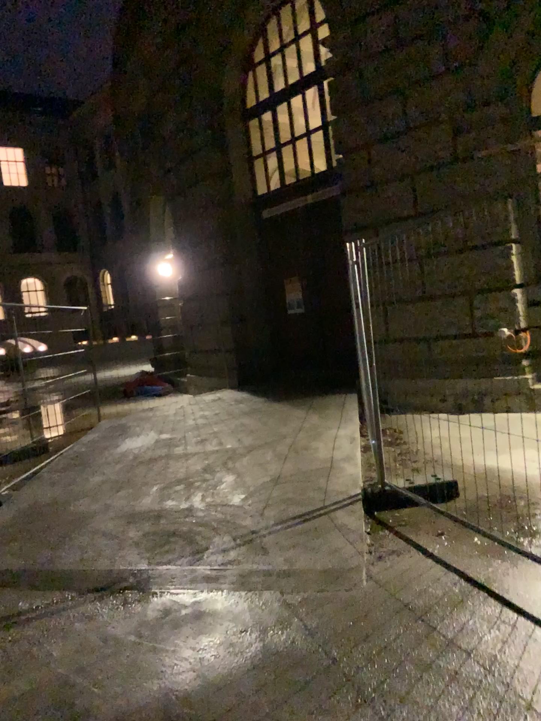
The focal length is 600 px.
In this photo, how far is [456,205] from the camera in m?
3.23

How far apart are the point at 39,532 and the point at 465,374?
3219 mm

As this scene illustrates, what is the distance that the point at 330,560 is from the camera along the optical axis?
138 inches

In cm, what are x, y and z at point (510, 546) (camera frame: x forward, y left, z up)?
(316, -127, -102)

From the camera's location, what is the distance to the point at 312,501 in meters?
4.44

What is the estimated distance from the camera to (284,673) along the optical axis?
2441mm

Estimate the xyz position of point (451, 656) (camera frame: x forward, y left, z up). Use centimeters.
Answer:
(245, -74, -124)

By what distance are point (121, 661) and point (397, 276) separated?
9.03ft

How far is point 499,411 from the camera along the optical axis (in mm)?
3121

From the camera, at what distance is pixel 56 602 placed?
10.8 feet

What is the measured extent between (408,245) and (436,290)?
43 centimetres

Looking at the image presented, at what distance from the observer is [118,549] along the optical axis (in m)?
3.95

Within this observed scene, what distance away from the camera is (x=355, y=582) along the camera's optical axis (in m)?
3.21

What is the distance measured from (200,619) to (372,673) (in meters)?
0.95

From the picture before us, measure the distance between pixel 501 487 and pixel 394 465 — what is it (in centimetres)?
129

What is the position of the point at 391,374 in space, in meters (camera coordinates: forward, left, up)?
(4.22, -0.86, -0.15)

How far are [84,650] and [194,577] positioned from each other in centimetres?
80

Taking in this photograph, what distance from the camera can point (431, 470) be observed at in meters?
3.81
